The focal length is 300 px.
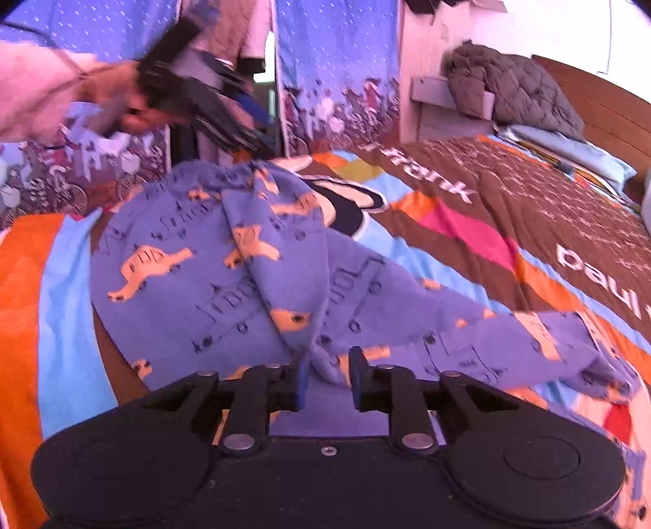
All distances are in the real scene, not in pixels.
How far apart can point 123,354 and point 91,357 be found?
0.027 meters

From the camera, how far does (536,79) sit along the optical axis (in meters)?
0.983

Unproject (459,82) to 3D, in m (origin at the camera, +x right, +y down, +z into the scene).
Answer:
(0.556, -0.853, 1.013)

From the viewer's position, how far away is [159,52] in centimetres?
19.4

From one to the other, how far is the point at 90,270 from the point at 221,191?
175 mm

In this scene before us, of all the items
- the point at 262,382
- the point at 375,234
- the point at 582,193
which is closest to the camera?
the point at 262,382

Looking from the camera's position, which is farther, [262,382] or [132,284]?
[132,284]

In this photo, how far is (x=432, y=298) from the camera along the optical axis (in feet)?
0.780

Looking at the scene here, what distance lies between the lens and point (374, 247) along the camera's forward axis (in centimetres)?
31.7

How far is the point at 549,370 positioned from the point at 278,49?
3.178ft

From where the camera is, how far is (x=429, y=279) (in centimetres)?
26.5

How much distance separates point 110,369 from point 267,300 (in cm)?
12.8

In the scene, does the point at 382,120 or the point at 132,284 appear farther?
the point at 382,120

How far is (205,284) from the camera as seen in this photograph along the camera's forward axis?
0.239 m

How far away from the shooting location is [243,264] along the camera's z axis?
0.260 meters

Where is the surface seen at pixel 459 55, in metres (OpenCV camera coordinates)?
(0.674, -1.182, 1.152)

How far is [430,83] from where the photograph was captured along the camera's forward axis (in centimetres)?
115.0

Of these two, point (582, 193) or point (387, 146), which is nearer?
point (387, 146)

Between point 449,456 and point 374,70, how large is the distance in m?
1.202

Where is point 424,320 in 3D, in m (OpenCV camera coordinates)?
(0.072, 0.030, 0.224)

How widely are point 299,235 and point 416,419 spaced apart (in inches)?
9.43

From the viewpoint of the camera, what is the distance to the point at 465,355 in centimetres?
20.2

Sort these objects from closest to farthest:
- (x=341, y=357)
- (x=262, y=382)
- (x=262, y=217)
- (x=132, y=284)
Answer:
(x=262, y=382)
(x=341, y=357)
(x=132, y=284)
(x=262, y=217)
